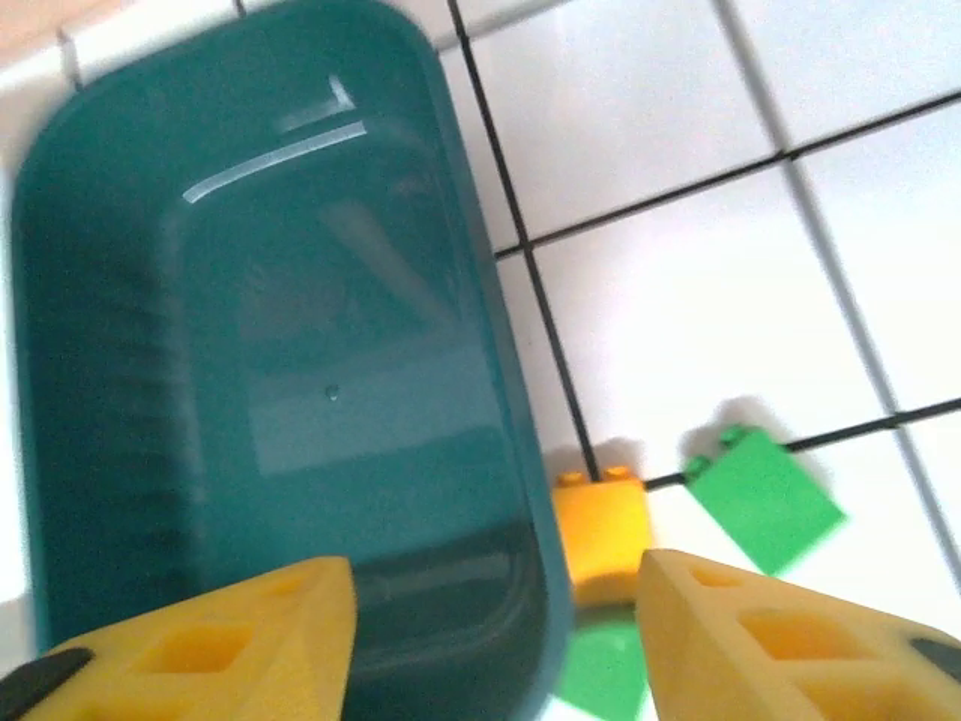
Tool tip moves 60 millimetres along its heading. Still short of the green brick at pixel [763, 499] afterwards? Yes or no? Yes.
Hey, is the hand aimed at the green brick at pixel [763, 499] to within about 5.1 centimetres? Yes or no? No.
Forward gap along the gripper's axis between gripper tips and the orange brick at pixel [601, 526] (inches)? 3.2 inches.
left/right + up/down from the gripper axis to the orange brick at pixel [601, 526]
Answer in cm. Right: 3.7 centimetres and down: 6.1 centimetres.
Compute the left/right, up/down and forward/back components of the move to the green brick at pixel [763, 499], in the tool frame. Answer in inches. Right: 3.4 inches, down: 1.9 inches and forward: 3.1 inches.
